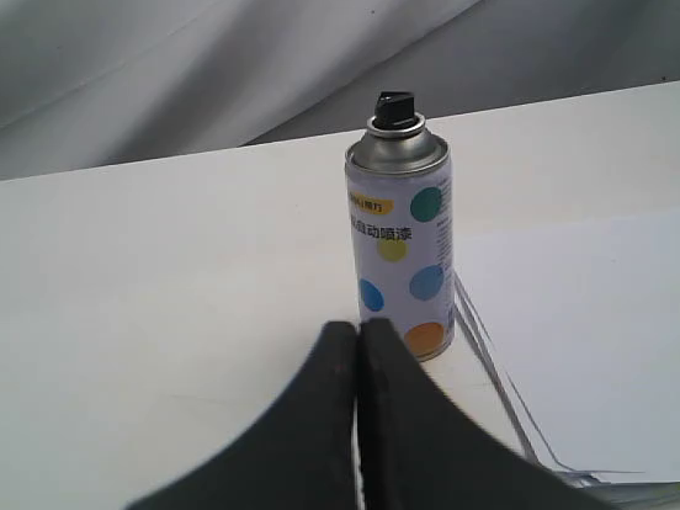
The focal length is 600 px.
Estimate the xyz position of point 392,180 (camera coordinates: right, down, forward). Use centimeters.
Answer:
(2.7, -3.8, 30.8)

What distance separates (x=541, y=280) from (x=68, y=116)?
2.211 feet

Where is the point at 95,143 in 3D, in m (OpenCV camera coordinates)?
(-0.339, -0.155, 0.848)

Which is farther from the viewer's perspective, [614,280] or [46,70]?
[46,70]

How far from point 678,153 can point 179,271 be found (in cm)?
45.3

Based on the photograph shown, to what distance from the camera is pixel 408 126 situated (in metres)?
0.310

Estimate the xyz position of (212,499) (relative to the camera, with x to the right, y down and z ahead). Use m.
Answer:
(-0.013, 0.025, 0.064)

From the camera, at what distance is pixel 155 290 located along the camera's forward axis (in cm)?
47.2

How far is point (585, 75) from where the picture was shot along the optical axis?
37.51 inches

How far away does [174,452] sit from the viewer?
0.343 meters

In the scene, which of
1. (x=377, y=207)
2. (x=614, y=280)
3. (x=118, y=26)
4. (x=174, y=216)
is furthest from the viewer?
(x=118, y=26)

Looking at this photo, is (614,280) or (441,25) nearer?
(614,280)

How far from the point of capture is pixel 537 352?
1.214 feet

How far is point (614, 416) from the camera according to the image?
0.326 metres

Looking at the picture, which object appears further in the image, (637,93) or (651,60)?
(651,60)

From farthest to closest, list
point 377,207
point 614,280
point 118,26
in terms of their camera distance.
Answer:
1. point 118,26
2. point 614,280
3. point 377,207

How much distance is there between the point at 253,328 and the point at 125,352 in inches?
3.39

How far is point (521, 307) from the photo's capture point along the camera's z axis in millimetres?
405

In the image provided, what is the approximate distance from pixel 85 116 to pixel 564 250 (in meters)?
0.661

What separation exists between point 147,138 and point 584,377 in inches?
27.38

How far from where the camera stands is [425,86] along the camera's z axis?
35.76 inches

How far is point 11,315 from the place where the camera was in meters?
0.467

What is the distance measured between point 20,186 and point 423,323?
506mm
